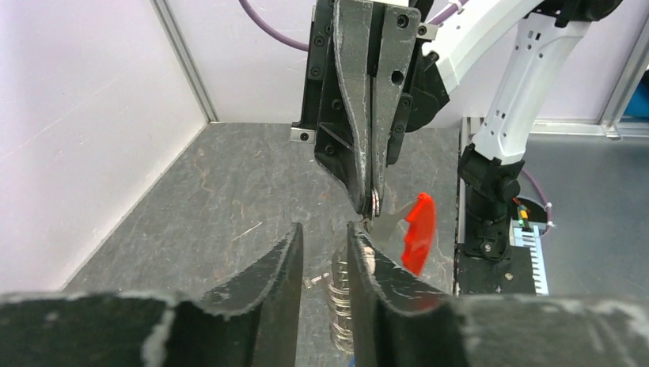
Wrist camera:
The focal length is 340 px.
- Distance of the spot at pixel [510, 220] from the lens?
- 0.590 m
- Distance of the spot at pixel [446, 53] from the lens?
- 0.327 m
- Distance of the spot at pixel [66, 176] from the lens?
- 0.676 m
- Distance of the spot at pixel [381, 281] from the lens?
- 0.085 m
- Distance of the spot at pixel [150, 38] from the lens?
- 0.837 m
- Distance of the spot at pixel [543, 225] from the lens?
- 0.575 m
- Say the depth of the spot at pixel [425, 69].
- 0.314 m
